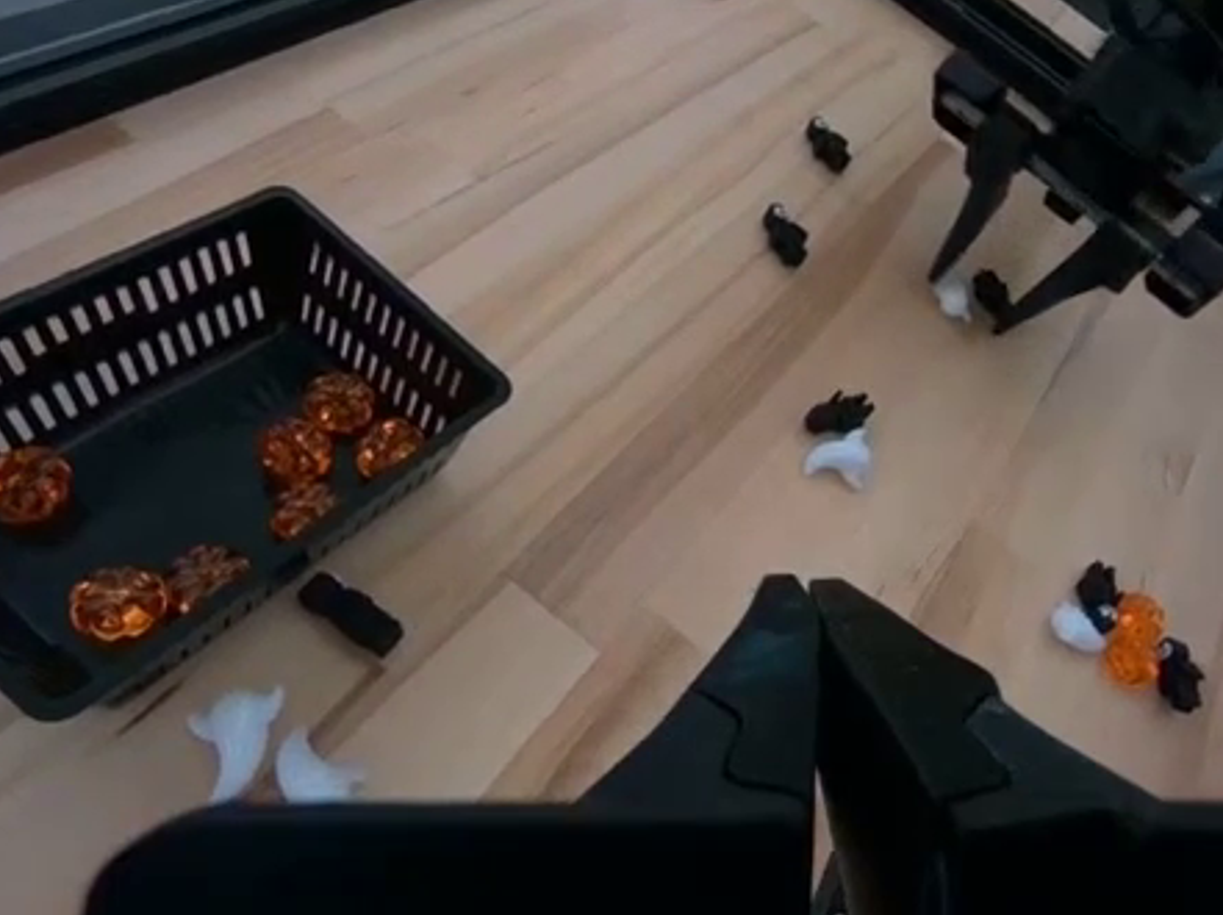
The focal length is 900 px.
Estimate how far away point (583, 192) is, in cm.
43.5
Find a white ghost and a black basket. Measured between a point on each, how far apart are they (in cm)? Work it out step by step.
White ghost: at (231, 727), depth ~ 25.9 cm
Black basket: at (140, 364), depth ~ 29.5 cm
Difference in the image plane ~ 12.1 cm
Depth difference = 29.5 - 25.9 = 3.6 cm
Distance = sqrt(difference in the image plane**2 + depth difference**2) = sqrt(12.1**2 + 3.6**2) = 12.6 cm
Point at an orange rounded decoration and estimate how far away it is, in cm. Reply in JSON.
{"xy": [23, 481], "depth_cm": 26.9}
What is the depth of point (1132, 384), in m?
0.515
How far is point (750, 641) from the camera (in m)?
0.086
